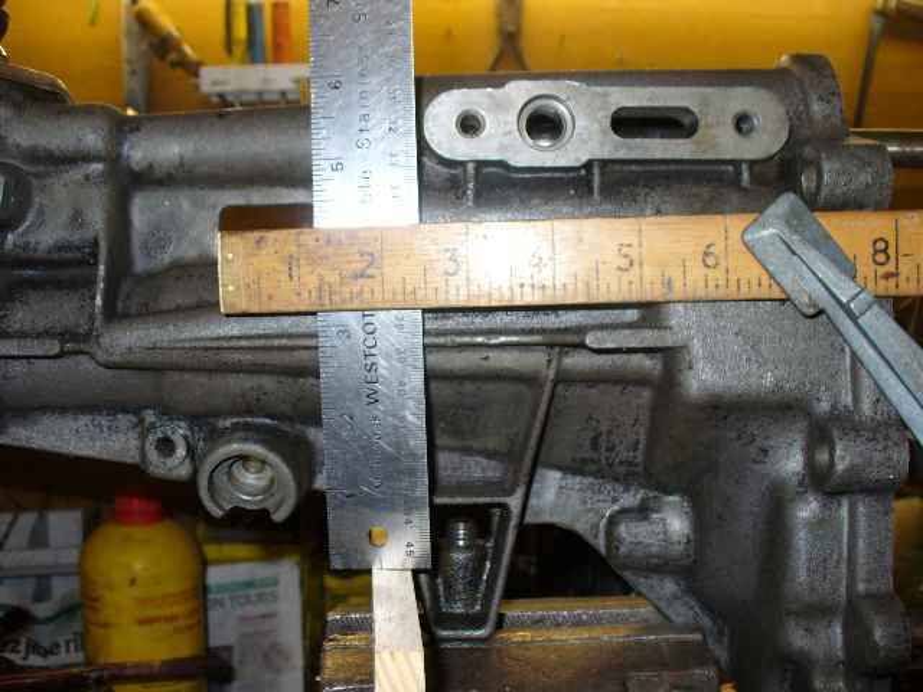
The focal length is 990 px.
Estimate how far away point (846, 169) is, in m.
0.30
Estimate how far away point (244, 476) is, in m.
0.30
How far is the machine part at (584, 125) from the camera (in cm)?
31.1
